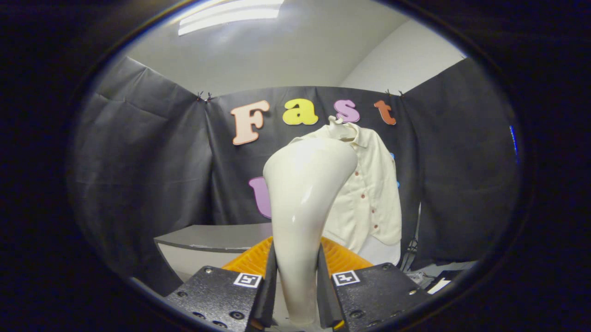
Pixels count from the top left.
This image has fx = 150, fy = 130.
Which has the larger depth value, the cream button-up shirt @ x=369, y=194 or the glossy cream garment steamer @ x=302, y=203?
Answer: cream button-up shirt
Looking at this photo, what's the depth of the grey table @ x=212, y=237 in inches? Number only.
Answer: 16.8
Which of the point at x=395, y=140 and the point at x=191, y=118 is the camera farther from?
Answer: point at x=395, y=140
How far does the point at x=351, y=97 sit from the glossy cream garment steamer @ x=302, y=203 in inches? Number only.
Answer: 49.1
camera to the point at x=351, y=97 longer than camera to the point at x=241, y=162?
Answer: Yes.
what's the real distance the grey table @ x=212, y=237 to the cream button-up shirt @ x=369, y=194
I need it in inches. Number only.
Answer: 24.2
